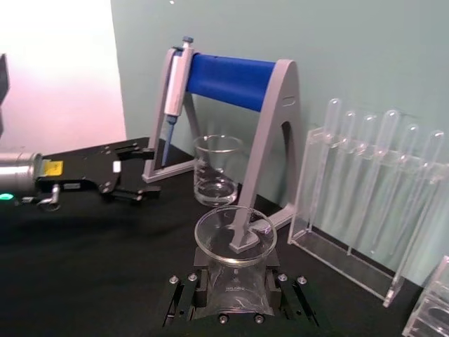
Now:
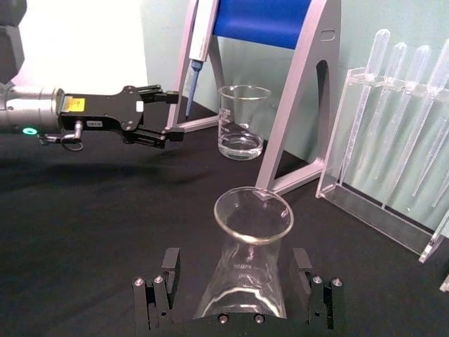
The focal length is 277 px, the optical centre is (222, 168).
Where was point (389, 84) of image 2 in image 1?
[343, 144]
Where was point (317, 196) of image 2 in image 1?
[289, 243]
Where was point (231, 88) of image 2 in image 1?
[205, 138]
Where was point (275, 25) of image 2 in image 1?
[242, 89]
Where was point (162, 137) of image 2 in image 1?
[139, 197]
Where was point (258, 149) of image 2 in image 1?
[233, 195]
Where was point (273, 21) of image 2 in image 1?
[241, 85]
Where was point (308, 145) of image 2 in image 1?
[279, 190]
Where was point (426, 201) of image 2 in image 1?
[386, 245]
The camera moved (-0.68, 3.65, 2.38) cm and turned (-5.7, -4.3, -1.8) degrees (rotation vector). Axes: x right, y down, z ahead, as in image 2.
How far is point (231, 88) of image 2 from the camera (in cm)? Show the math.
Same point in image 1: (205, 138)
Lens distortion: small
Corrected for the turn = (205, 138) rotated by (5.7, 4.3, 1.8) degrees = (227, 110)
Disparity in y = 110 - 88 = 22 px
Pixels from centre = 110 - 168 = -58 px
Depth = (focal length × move down - pixels from centre × move ahead) / disparity = (277 × 3.65 - (-58) × 2.38) / 22 = (1011.05 - (-138.04)) / 22 = 1149.09 / 22 = 52.2 cm
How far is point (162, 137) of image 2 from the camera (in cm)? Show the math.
Same point in image 1: (139, 197)
Lens distortion: small
Corrected for the turn = (139, 197) rotated by (5.7, 4.3, 1.8) degrees = (161, 167)
Disparity in y = 167 - 137 = 30 px
Pixels from centre = 167 - 168 = -1 px
Depth = (focal length × move down - pixels from centre × move ahead) / disparity = (277 × 3.65 - (-1) × 2.38) / 30 = (1011.05 - (-2.38)) / 30 = 1013.43 / 30 = 33.8 cm
